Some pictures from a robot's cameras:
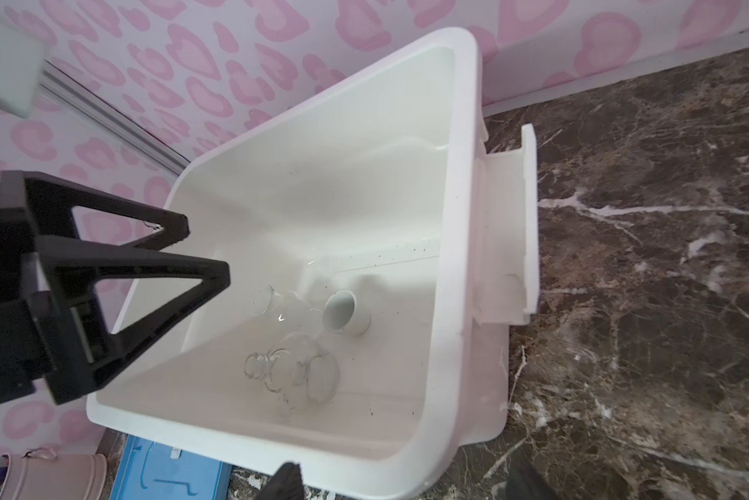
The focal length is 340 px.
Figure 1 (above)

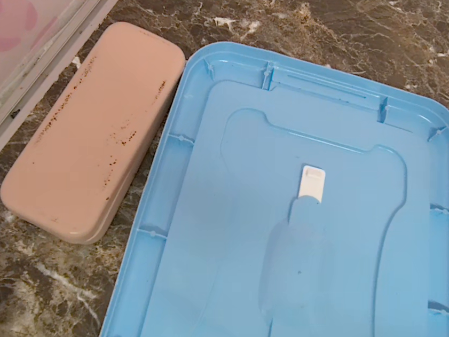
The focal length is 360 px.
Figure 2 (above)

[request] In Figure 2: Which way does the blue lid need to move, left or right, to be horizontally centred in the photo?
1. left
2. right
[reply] 1. left
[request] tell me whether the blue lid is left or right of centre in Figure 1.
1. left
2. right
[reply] 1. left
